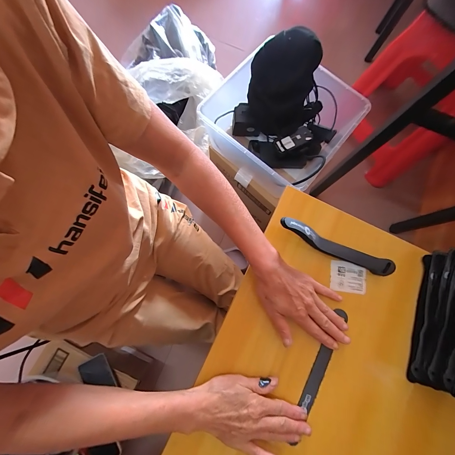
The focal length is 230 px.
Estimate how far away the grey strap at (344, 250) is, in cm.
36.0
